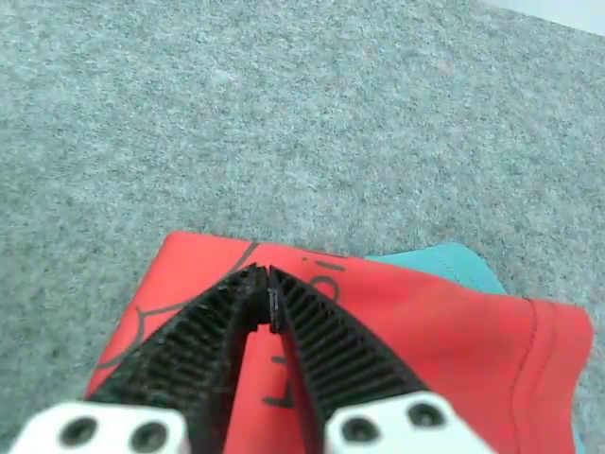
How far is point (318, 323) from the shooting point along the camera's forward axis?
0.109 m

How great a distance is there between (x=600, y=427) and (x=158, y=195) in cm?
23.4

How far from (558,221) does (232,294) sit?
0.668 feet

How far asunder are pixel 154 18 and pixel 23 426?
20.3cm

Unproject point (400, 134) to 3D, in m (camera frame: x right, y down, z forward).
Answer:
(0.057, -0.048, 0.239)

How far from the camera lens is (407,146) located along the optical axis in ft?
0.779

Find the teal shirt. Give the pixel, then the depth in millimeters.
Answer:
[454,265], 190 millimeters

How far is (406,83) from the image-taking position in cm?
25.4

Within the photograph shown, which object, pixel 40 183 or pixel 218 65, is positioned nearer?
pixel 40 183

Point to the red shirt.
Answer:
(425, 322)

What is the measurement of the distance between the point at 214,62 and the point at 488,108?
0.164 meters

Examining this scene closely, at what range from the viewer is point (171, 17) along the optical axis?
23.8 centimetres

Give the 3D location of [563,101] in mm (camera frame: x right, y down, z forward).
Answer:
(171, -78, 278)

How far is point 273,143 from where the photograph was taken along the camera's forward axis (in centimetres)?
22.2

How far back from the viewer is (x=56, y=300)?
174 mm

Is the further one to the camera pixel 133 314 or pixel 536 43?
pixel 536 43

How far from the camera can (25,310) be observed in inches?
6.72

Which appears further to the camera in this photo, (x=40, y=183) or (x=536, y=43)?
(x=536, y=43)

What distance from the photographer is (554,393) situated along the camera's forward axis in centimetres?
13.8
